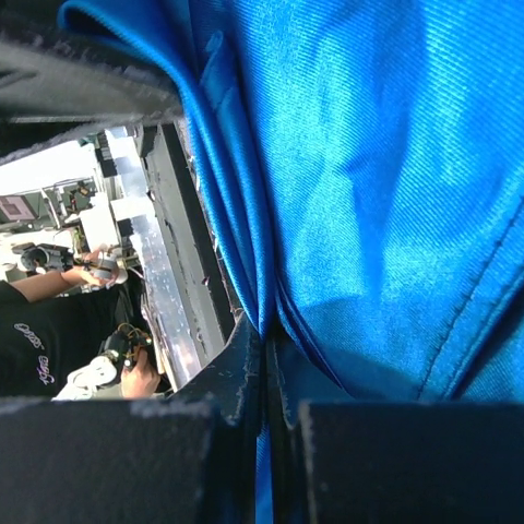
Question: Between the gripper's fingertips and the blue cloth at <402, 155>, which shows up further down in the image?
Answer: the gripper's fingertips

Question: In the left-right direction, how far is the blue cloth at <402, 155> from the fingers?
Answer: 2.5 centimetres right

